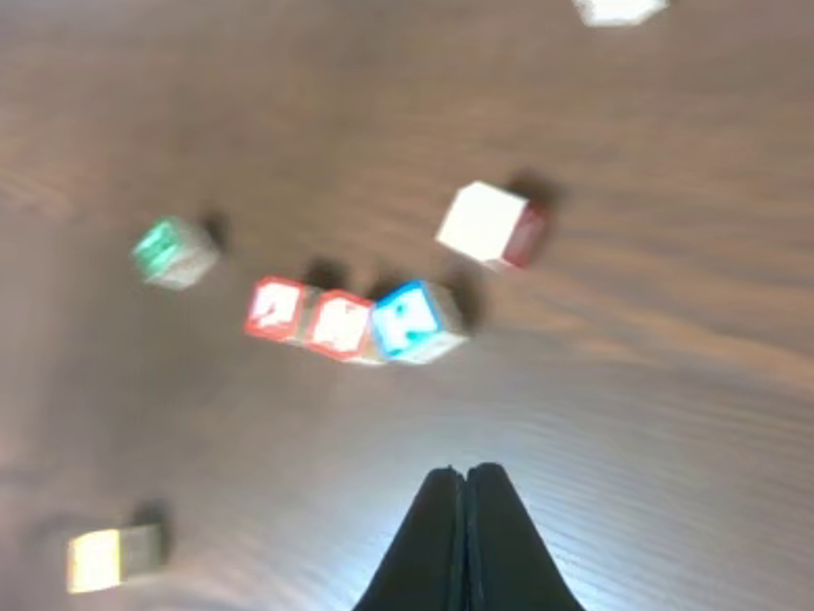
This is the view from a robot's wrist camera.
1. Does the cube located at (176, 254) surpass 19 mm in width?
yes
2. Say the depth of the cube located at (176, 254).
It's roughly 411 mm from the lens.
